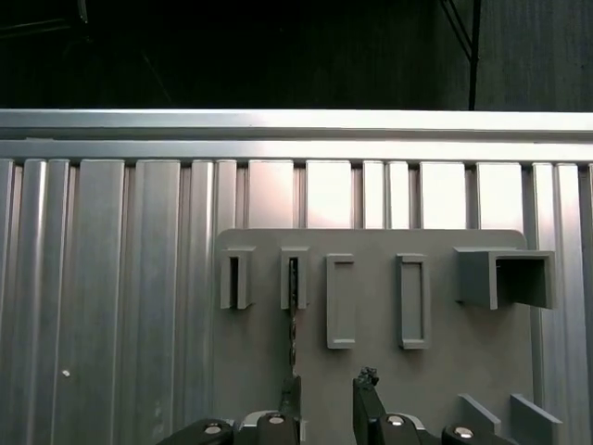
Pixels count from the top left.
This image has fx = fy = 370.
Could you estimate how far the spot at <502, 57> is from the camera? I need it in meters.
1.109 m

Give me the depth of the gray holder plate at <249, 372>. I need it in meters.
0.240 m

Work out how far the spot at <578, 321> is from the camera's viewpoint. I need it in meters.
0.247 m

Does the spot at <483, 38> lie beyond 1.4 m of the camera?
no

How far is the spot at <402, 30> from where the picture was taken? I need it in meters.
1.113 m

